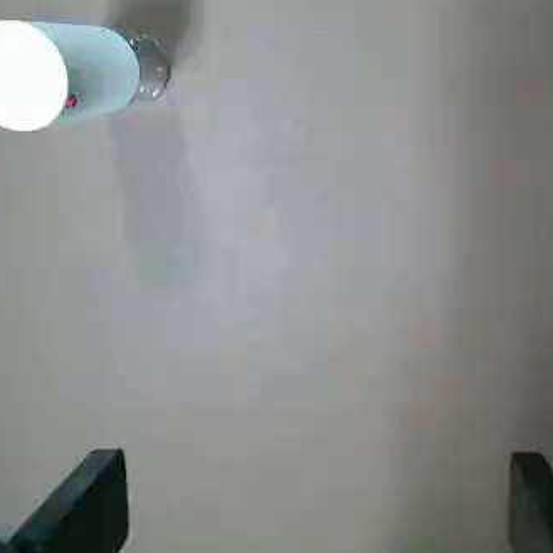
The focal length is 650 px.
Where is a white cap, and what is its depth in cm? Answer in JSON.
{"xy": [12, 64], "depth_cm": 35.6}
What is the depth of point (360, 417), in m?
0.61
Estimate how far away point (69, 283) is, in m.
0.58
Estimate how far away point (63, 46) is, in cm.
36.1
